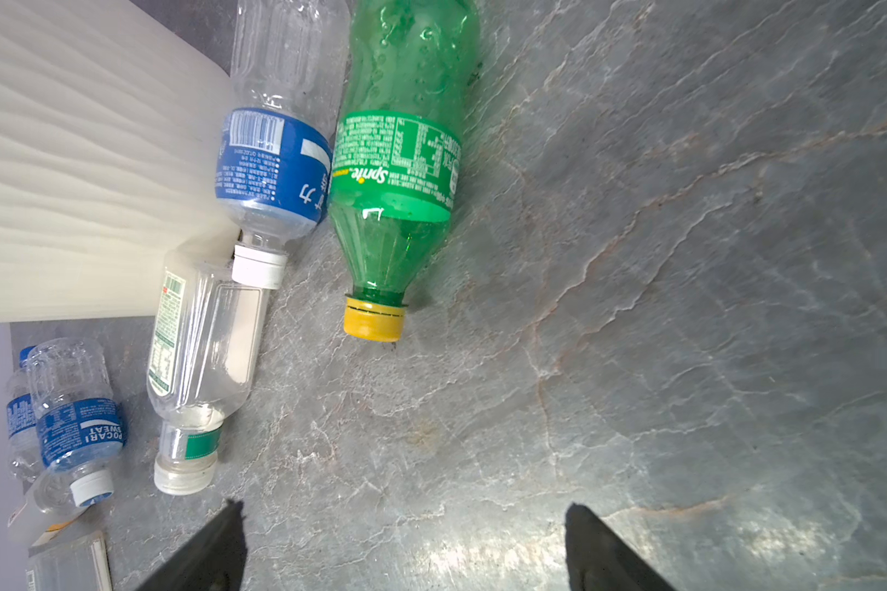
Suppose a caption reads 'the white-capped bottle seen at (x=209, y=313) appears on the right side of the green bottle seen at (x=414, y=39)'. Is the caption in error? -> Yes
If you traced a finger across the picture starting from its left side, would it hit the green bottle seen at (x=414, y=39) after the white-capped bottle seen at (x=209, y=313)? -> Yes
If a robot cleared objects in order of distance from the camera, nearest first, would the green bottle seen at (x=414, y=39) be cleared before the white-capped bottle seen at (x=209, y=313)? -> Yes
